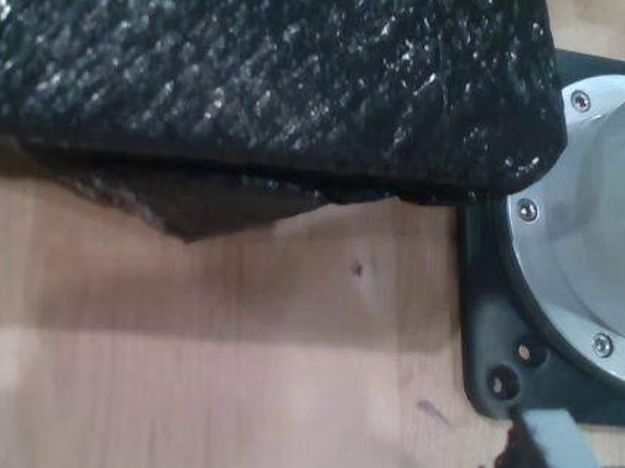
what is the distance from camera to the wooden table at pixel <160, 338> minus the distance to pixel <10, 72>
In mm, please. 92
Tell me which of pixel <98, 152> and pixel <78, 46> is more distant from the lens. pixel <98, 152>
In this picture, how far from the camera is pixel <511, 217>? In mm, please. 324
